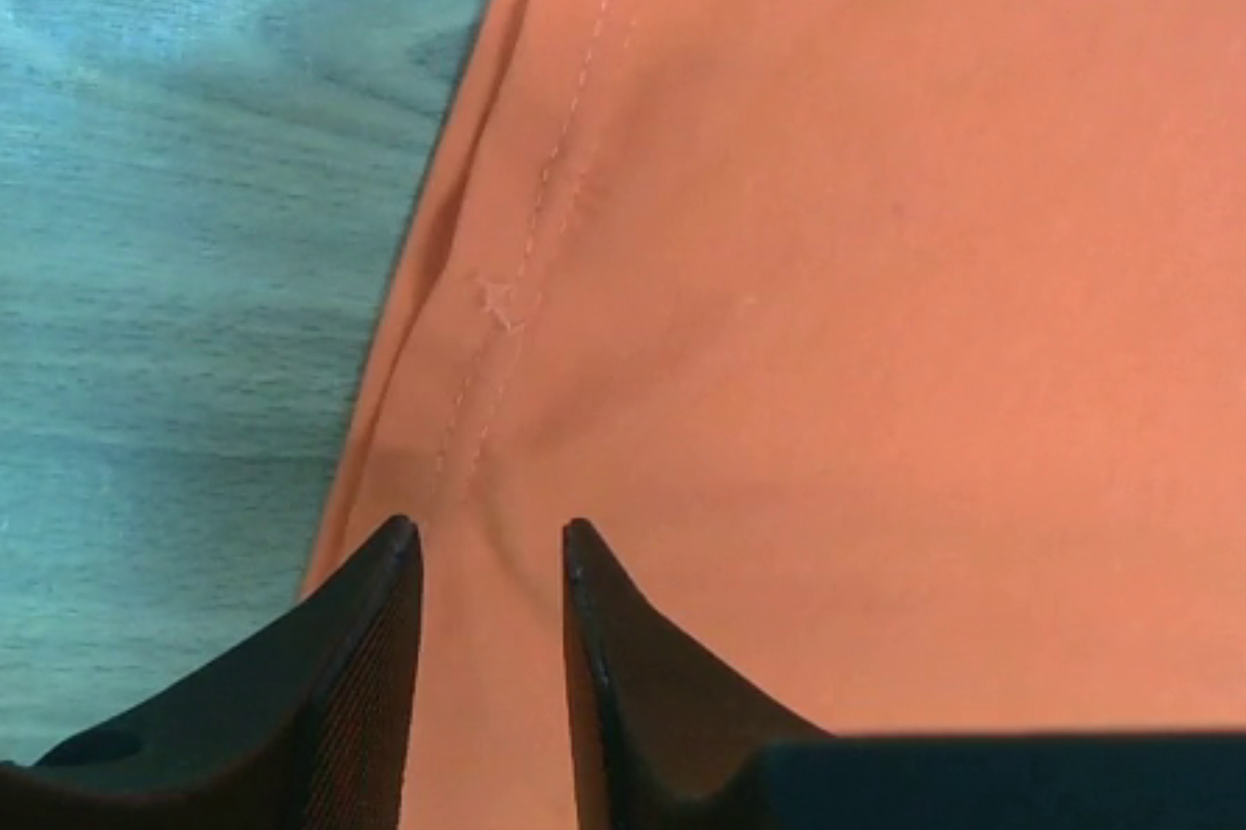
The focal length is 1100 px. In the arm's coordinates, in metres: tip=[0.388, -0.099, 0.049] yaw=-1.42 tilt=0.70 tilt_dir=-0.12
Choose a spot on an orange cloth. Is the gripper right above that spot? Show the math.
Orange cloth: at (910, 240)
Going straight down, the gripper lands at: (448, 480)
Gap right in the picture ≈ 0.080 m
Gap up in the picture ≈ 0.038 m
Picture right, in the arm's axes = (cos(yaw), sin(yaw)) = (cos(-1.42), sin(-1.42)) = (0.150, -0.989)
Picture up, in the arm's axes = (-sin(yaw), cos(yaw)) = (0.989, 0.150)
Move = gap right × picture right + gap up × picture up = 0.080 × (0.150, -0.989) + 0.038 × (0.989, 0.150) = (0.050, -0.073) m
Goal = tip + move = (0.388, -0.099) + (0.050, -0.073) = (0.438, -0.172) m
Length of the move = √(0.050² + (-0.073)²) = 0.088 m
Lined up (within 0.02 m)? 0.088 ≥ 0.02, so no
